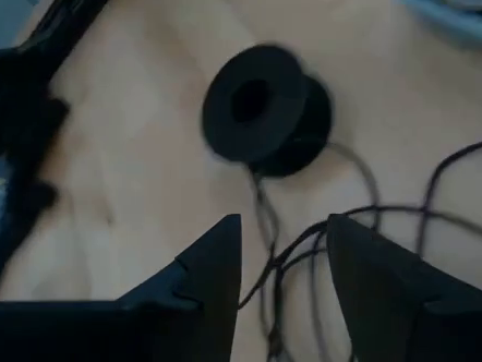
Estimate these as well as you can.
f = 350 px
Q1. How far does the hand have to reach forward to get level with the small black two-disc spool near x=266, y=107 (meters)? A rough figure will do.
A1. 0.08 m more.

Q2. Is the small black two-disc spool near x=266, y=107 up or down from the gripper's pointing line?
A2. You'd move up.

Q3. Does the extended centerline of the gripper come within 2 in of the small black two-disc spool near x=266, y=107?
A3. Yep

